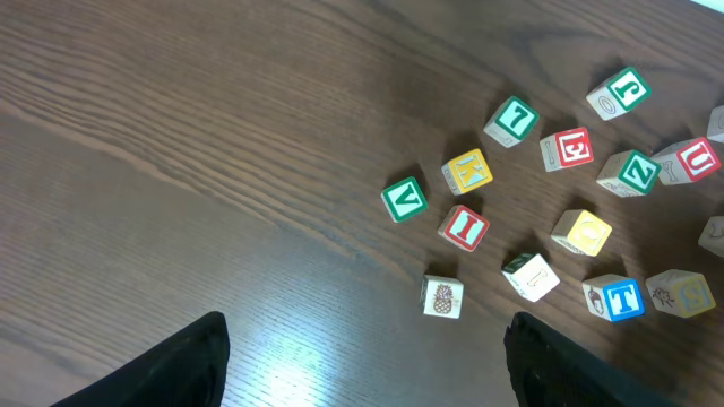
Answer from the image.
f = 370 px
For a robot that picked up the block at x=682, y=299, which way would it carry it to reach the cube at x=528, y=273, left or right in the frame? left
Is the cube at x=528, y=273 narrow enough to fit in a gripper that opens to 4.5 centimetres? Yes.
